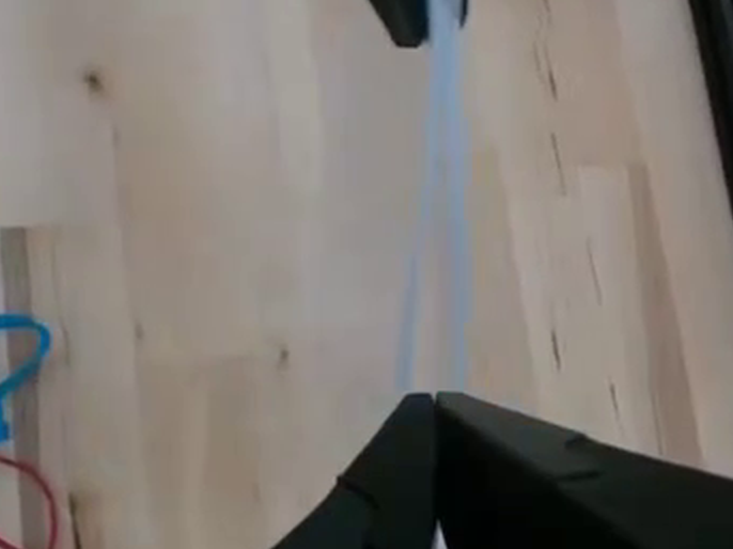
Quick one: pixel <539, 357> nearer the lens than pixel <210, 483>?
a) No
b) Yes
a

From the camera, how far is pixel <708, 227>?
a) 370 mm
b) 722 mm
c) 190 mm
a

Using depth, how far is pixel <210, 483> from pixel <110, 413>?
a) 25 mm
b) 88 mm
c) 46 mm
c

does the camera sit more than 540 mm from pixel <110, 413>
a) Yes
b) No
b

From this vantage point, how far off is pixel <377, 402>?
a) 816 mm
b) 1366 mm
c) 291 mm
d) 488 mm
c

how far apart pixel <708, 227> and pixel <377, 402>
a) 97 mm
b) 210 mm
b

